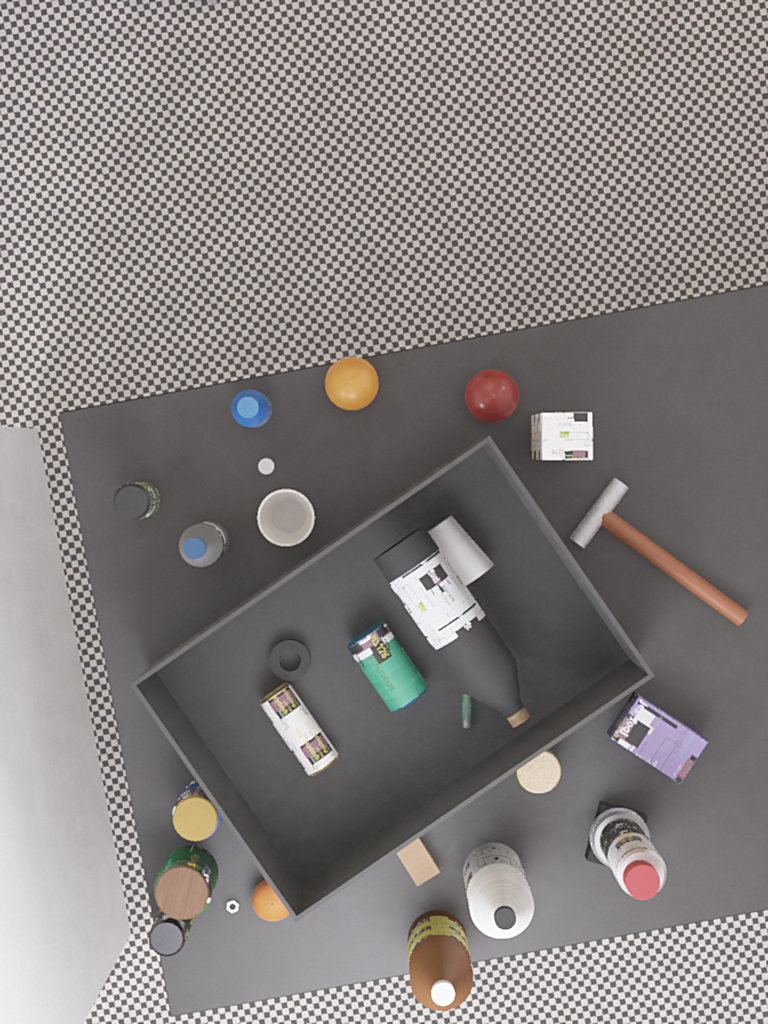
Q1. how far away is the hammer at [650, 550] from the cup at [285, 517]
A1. 0.54 metres

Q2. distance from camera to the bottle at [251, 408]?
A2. 2.89 metres

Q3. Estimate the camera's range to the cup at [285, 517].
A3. 3.04 metres

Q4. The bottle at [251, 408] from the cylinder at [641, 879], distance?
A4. 0.84 metres

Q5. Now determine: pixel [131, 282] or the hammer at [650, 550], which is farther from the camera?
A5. pixel [131, 282]

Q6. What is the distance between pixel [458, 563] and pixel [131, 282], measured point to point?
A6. 1.06 metres

